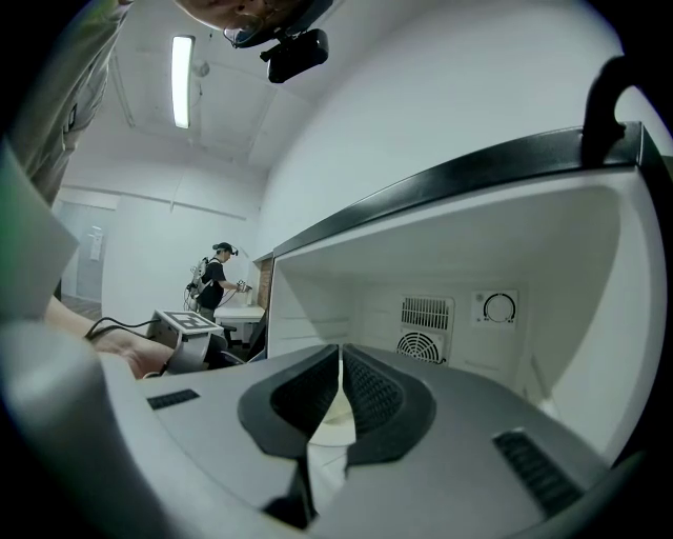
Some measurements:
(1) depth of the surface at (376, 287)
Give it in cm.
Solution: around 34.1 centimetres
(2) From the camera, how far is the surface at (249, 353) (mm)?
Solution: around 1040 millimetres
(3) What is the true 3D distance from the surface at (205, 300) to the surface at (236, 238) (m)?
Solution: around 1.118 metres
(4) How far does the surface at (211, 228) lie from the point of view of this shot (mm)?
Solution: around 2052 millimetres
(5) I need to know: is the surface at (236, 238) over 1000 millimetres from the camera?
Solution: yes
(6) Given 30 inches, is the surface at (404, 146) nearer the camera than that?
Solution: yes
